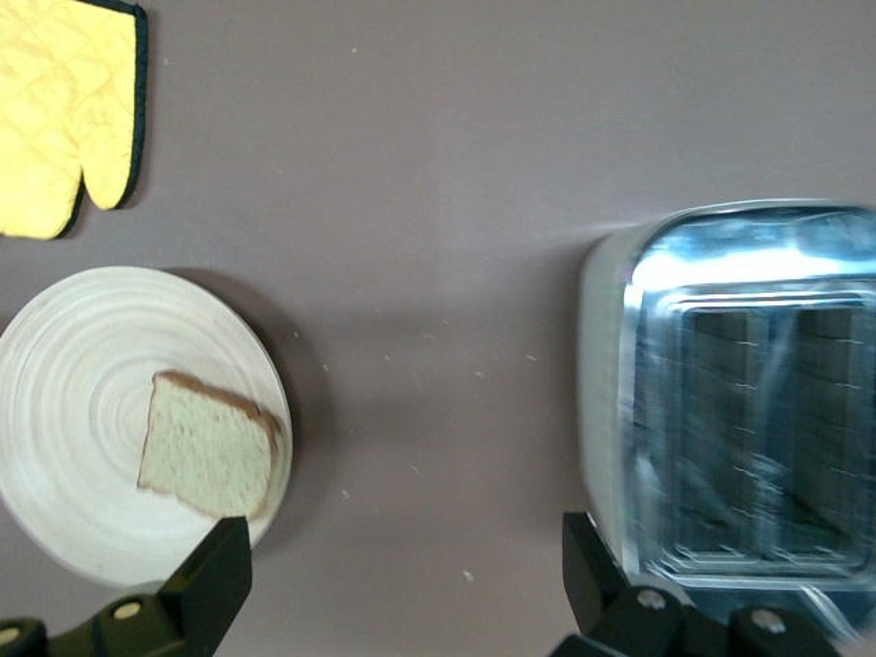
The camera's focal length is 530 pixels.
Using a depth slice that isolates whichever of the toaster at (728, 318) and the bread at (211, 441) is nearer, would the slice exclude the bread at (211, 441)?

Yes

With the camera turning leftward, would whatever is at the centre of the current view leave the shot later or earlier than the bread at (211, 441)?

Earlier

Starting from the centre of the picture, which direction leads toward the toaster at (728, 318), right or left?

Right

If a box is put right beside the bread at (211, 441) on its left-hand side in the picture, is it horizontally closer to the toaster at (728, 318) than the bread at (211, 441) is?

No

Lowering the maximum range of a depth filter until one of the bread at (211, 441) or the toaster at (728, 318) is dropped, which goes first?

The bread

